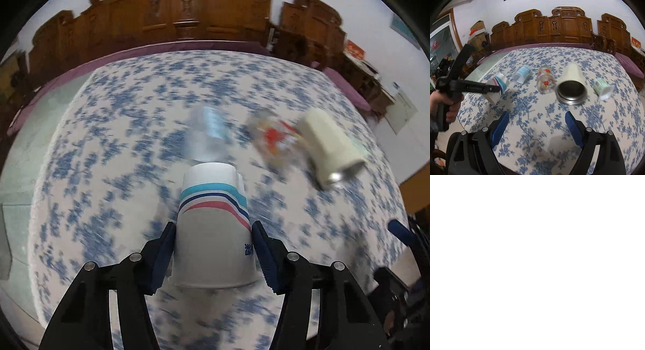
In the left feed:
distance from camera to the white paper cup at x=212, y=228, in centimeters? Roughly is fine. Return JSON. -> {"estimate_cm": 10}
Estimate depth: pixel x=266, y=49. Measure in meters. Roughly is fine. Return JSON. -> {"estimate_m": 0.81}
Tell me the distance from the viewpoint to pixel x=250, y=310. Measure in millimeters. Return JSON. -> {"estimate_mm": 158}
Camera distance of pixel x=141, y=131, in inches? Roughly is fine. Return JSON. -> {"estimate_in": 10}
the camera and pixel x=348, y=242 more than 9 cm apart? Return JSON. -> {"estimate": true}
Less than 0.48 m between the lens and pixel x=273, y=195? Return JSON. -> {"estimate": true}
